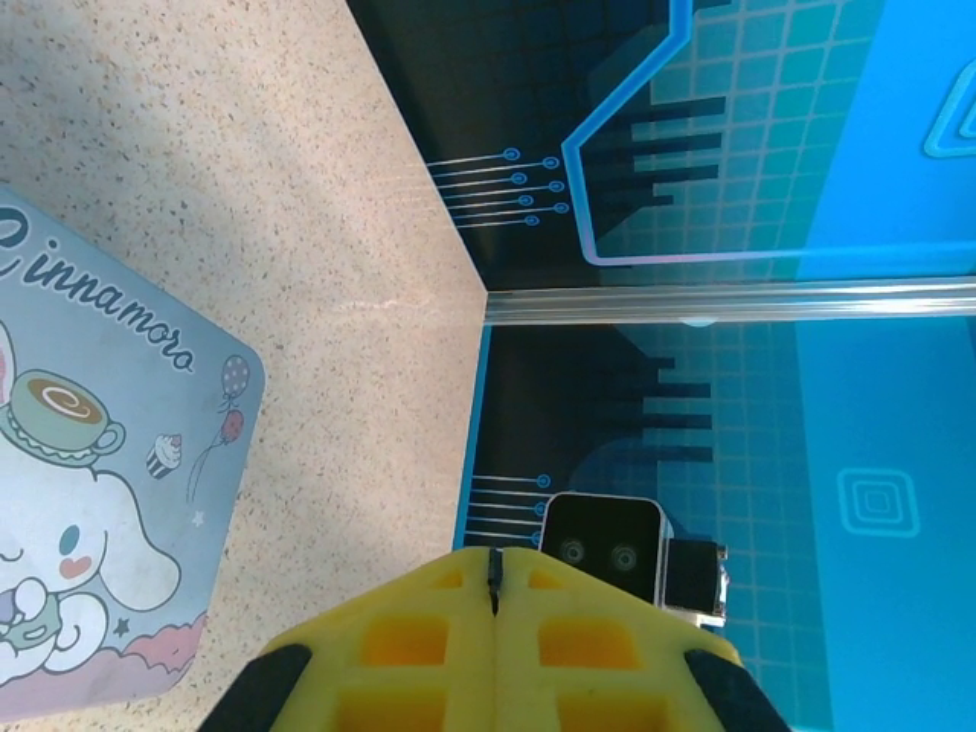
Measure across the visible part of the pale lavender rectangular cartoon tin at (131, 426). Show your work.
Physical size ≈ 13.7 cm
Endpoints: (131, 272), (131, 699)
Apparent size = 699 − 272 = 427 px
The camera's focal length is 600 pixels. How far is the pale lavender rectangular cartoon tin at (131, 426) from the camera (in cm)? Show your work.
Depth = focal length × physical size / apparent size = 600 × 13.7 / 427 = 19.3 cm
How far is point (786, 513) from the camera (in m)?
0.688
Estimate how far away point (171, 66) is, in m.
0.298
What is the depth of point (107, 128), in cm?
26.3
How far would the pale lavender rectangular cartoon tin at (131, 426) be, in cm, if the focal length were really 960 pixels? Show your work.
Depth = focal length × physical size / apparent size = 960 × 13.7 / 427 = 30.8 cm
